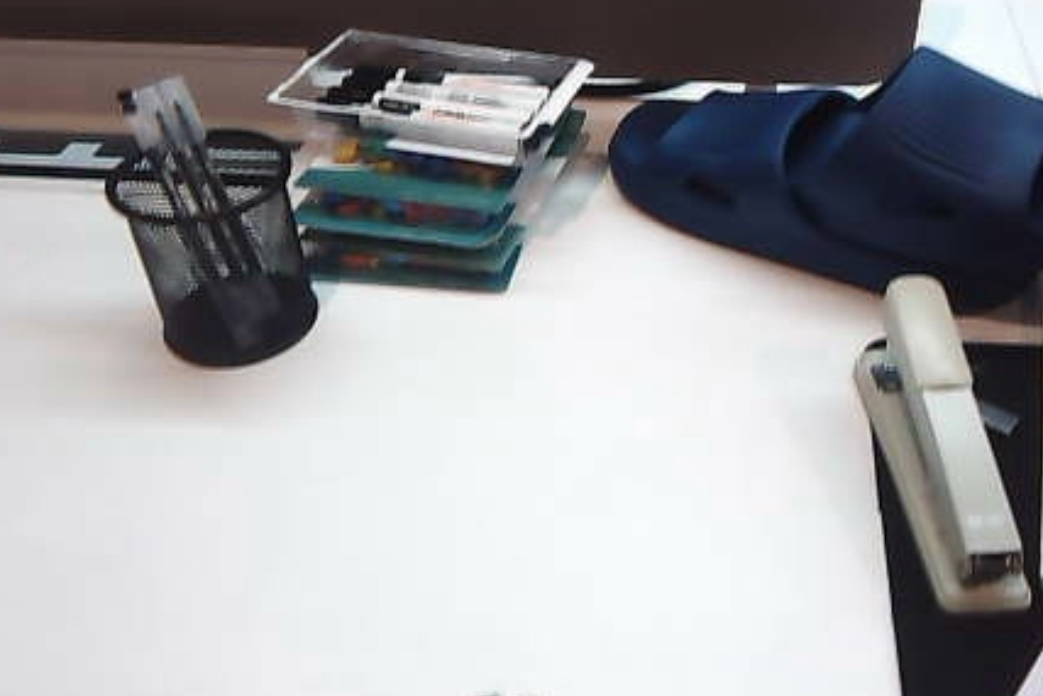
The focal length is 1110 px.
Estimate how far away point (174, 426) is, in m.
0.561
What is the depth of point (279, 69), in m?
0.794
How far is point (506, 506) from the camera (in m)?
0.512
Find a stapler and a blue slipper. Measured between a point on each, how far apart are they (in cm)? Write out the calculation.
Stapler: pixel (917, 379), depth ≈ 49.1 cm
Blue slipper: pixel (975, 184), depth ≈ 56.7 cm
Offset in the image plane ≈ 10.7 cm
Depth offset = 56.7 − 49.1 = 7.6 cm
Total distance = √(offset in the image plane² + depth offset²) = √(10.7² + 7.6²) = 13.1 cm
